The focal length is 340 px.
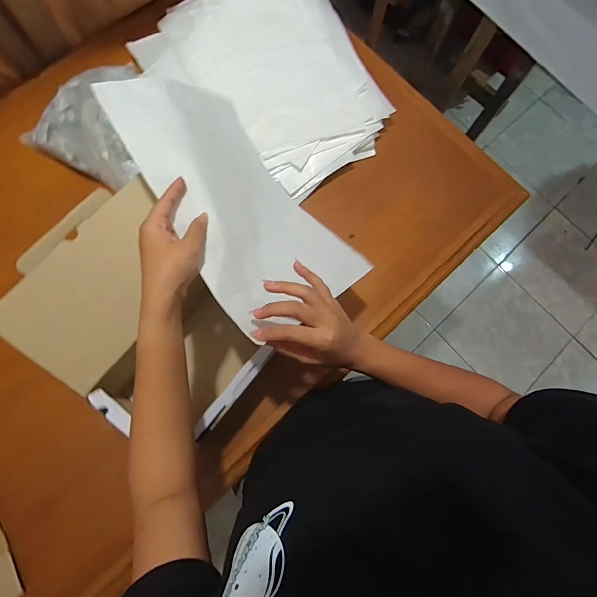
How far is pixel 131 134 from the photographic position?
369 mm

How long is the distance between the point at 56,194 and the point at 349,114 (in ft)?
1.727

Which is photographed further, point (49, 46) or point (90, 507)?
point (49, 46)

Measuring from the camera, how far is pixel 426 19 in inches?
51.89

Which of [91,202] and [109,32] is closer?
[91,202]

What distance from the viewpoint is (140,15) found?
2.257ft

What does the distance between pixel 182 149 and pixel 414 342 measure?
110.3 cm

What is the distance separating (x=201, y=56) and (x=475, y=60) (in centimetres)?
107.7

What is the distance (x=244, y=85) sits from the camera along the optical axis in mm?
620

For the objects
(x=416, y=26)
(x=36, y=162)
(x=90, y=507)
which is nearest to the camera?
(x=90, y=507)

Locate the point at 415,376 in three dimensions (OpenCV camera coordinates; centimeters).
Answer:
(13.0, 8.6, 38.0)

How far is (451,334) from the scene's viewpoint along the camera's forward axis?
130.1 cm

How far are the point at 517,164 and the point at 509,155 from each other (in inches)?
2.16

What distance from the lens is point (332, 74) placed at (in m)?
0.629

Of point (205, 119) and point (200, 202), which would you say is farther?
point (205, 119)

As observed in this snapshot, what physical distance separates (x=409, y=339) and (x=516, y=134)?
103.0cm

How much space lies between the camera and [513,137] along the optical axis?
1484 millimetres

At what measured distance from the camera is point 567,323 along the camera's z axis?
4.274 ft

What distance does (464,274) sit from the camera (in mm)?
1416

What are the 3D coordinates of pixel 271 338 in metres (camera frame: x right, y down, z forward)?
(-0.027, 0.039, 0.335)

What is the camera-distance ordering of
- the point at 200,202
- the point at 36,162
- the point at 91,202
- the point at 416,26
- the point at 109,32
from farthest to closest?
the point at 416,26 > the point at 109,32 > the point at 36,162 > the point at 91,202 > the point at 200,202

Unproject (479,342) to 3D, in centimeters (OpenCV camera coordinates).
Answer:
(68.9, 16.8, 130.6)

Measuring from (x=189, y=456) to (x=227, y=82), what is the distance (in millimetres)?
611
